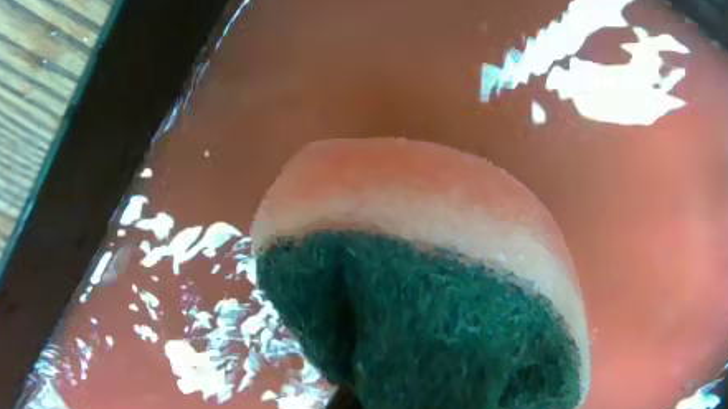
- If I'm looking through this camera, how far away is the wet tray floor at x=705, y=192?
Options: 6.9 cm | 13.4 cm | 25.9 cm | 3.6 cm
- 13.4 cm
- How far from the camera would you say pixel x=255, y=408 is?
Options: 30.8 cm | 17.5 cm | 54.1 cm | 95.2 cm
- 17.5 cm
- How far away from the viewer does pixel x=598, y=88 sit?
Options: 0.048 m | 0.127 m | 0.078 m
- 0.127 m
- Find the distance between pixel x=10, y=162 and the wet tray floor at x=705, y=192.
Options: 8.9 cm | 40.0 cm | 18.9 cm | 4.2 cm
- 18.9 cm
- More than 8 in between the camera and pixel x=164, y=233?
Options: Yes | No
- No
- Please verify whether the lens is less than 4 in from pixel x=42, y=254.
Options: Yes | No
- No
